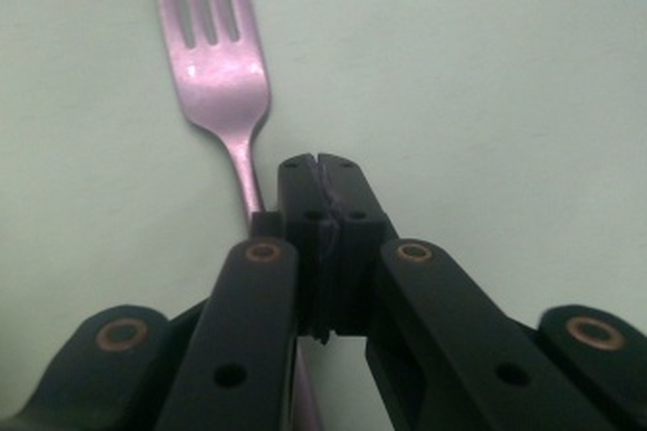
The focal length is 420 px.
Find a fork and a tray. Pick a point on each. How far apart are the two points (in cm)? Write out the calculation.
Fork: pixel (222, 77), depth: about 10.6 cm
Tray: pixel (503, 116), depth: about 11.8 cm
Difference across the image: about 7.8 cm
Depth difference = 11.8 - 10.6 = 1.2 cm
Total distance = sqrt(difference across the image^2 + depth difference^2) = sqrt(7.8^2 + 1.2^2) = 7.9 cm
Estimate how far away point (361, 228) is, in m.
0.082
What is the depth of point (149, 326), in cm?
6.7
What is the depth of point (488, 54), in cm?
11.8
